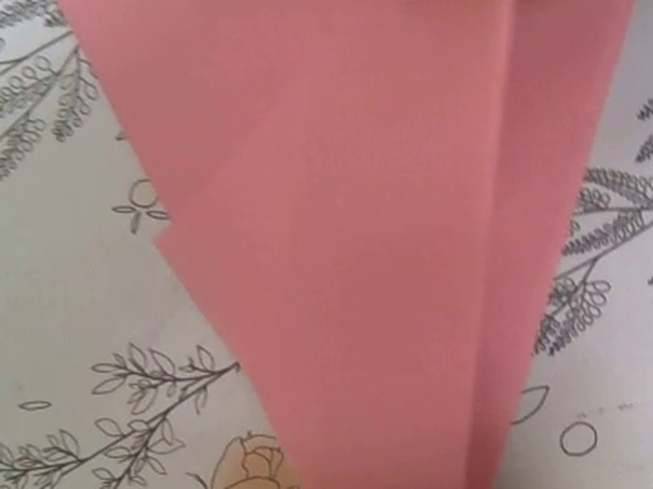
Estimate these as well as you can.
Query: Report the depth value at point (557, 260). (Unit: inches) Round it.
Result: 5 in
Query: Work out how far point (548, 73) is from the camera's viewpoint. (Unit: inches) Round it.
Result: 5 in
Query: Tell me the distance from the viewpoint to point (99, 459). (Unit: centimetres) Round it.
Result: 13 cm
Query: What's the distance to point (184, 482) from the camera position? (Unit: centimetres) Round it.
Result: 13 cm
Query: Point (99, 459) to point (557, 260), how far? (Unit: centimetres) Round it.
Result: 9 cm
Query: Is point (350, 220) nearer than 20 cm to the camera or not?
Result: yes
